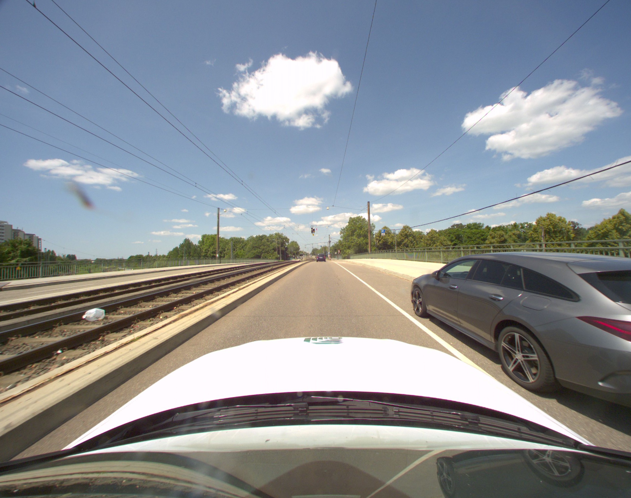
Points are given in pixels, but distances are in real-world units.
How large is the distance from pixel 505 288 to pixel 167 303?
6656 millimetres

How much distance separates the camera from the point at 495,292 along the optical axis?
2.99m

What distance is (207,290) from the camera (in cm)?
768

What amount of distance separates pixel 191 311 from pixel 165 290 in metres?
4.49

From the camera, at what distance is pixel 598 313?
1996mm

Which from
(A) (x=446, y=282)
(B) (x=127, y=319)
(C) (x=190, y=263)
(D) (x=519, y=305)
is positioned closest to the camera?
(D) (x=519, y=305)

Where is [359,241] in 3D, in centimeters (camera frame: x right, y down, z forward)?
(1229, -185, 7299)

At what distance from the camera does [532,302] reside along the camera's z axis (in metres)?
2.47

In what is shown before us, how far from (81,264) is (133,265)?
567cm

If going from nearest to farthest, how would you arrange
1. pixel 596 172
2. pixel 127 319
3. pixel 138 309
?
pixel 127 319 → pixel 138 309 → pixel 596 172

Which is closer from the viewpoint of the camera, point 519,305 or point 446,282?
point 519,305

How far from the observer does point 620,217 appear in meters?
47.5

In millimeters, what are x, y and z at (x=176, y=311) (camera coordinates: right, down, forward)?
(-3450, 1517, 5685)

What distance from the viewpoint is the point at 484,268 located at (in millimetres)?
3441

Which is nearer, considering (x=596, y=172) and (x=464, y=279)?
(x=464, y=279)

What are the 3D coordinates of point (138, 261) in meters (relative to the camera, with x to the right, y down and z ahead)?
(-20.62, 1.56, 26.86)

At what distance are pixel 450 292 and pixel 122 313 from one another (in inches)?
277

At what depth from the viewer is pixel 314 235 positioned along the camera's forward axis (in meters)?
47.2

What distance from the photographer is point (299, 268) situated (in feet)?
73.6

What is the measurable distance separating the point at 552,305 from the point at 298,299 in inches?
235

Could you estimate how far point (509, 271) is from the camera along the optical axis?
3012 millimetres

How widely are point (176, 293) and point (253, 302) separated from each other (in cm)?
342

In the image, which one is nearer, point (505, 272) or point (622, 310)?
point (622, 310)
